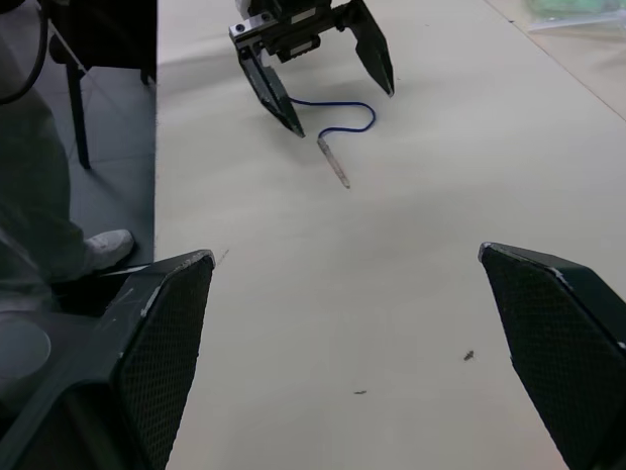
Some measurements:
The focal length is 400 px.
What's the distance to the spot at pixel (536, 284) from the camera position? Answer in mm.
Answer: About 79 millimetres
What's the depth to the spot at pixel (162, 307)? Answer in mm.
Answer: About 69 millimetres
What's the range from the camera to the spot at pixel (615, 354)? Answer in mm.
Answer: About 60 millimetres
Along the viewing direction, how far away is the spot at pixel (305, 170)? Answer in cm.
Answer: About 31.0 centimetres
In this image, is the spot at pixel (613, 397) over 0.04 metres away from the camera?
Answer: Yes
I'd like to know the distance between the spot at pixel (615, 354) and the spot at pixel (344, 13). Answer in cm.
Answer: About 32.1 centimetres
